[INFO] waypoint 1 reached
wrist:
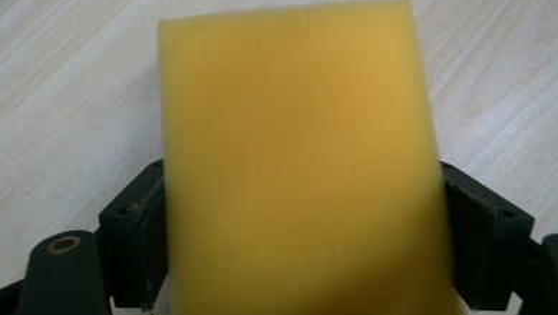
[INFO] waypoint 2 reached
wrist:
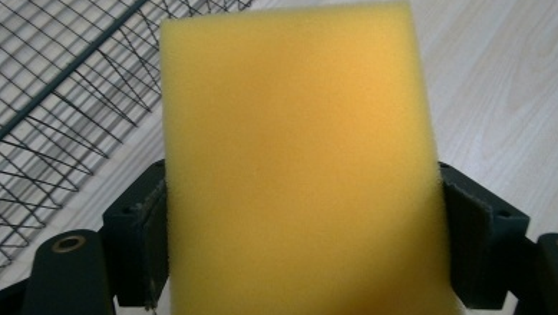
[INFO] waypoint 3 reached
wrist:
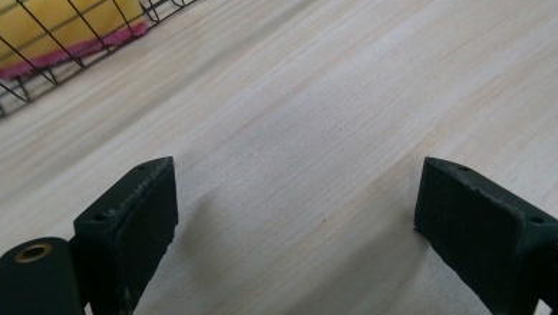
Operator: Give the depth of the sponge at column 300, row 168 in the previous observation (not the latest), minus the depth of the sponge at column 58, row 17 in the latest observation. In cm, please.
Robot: -5.3
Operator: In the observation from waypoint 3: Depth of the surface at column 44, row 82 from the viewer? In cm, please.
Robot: 13.7
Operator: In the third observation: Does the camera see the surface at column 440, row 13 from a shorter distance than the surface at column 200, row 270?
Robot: No.
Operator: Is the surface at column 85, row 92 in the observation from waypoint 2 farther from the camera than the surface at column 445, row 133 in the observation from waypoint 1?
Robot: Yes.
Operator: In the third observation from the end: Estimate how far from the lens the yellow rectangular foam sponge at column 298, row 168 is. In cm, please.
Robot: 6.8
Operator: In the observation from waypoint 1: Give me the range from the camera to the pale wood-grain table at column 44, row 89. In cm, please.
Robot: 11.0
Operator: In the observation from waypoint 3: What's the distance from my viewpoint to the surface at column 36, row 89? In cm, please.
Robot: 13.6
